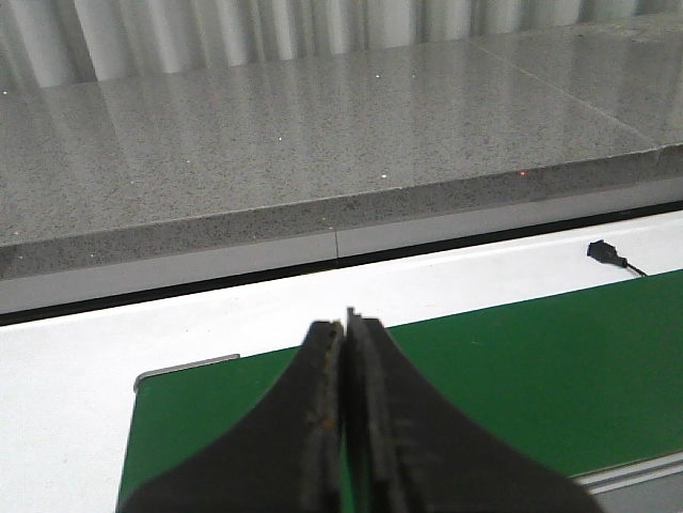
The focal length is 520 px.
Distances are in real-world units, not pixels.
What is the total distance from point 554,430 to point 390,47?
857 mm

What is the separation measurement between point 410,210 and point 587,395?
0.29 meters

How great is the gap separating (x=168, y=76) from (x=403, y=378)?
1051 mm

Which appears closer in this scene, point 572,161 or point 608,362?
point 608,362

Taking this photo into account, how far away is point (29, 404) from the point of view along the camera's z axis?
475 mm

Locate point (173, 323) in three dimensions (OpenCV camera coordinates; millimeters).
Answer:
(-178, 95, 554)

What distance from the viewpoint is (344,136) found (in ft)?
2.30

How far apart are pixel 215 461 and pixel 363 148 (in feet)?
2.02

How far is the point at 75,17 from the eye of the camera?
978mm

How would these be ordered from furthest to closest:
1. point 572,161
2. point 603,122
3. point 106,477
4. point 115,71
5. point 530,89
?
point 115,71 > point 530,89 > point 603,122 > point 572,161 > point 106,477

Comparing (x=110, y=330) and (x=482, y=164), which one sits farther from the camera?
(x=482, y=164)

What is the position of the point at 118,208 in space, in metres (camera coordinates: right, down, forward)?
(-0.244, -0.026, 0.575)

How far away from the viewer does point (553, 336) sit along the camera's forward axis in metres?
0.40

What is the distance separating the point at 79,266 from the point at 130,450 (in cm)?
27.4

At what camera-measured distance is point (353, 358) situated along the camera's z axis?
10.9 cm

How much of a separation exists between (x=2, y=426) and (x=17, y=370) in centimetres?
7.1

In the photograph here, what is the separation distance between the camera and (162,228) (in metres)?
0.55

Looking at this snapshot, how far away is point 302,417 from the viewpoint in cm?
7.5

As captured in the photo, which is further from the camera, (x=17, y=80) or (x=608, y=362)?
(x=17, y=80)

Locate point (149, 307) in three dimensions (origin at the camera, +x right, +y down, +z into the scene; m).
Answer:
(-0.212, 0.082, 0.580)

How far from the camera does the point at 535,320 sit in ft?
1.36

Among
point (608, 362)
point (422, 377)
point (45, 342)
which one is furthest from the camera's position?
point (45, 342)

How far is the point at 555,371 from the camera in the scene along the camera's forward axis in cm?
37.0
